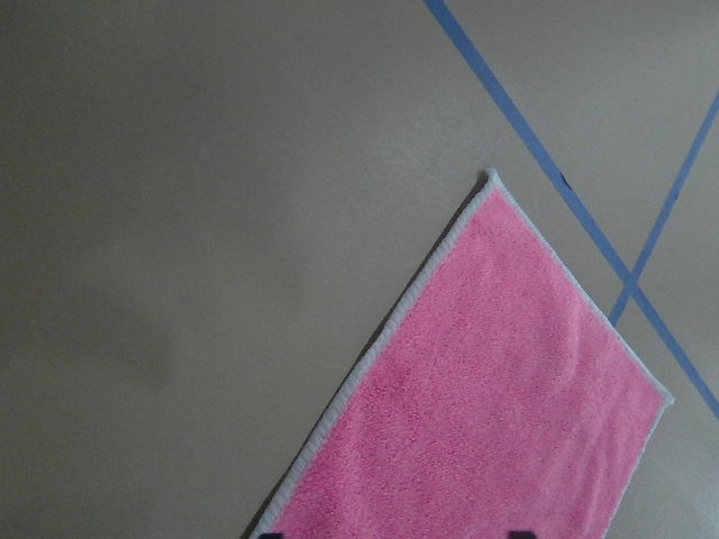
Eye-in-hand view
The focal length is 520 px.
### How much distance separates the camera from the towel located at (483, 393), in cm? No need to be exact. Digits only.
29

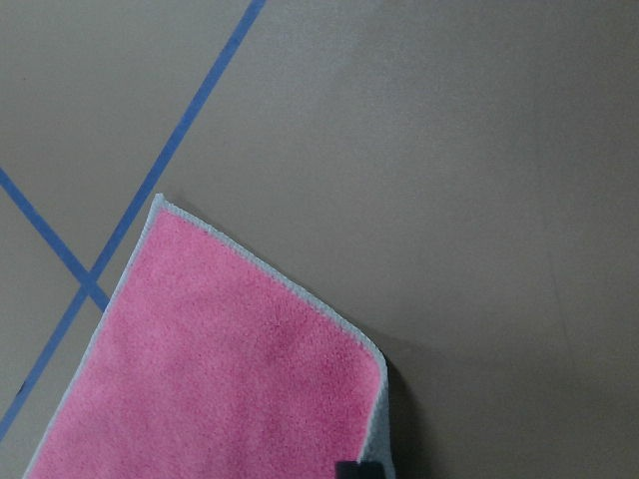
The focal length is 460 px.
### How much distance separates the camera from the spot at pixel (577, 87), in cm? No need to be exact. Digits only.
19

